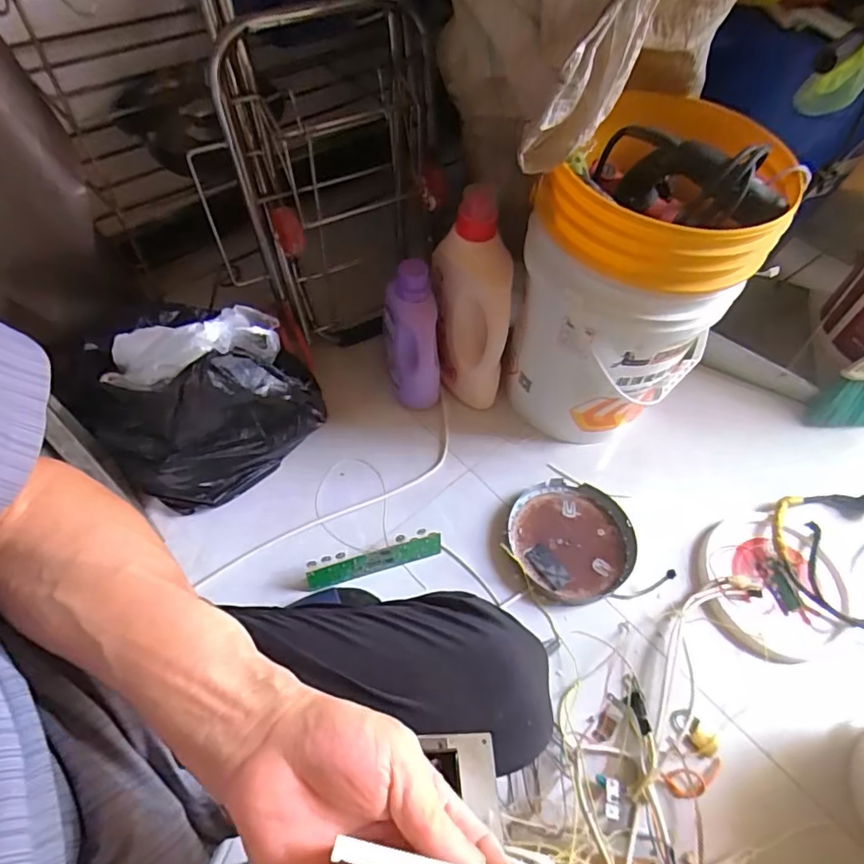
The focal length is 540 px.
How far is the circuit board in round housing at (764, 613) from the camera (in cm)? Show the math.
Edge pixels: (709, 527), (831, 644)
Real size ≈ 26.1 cm
Size in pixels = √((831 - 709)² + (644 - 527)²) = 169 px
Depth = focal length · real size / size in pixels = 540 · 26.1 / 169 = 83.4 cm
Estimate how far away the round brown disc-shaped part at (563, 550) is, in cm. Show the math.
Edge pixels: (506, 542), (637, 542)
Real size ≈ 21.2 cm
Size in pixels = 637 - 506 = 131 px
Depth = focal length · real size / size in pixels = 540 · 21.2 / 131 = 87.4 cm
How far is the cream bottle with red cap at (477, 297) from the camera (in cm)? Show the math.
Edge pixels: (472, 184), (472, 408)
Real size ≈ 37.1 cm
Size in pixels = 408 - 184 = 224 px
Depth = focal length · real size / size in pixels = 540 · 37.1 / 224 = 89.4 cm
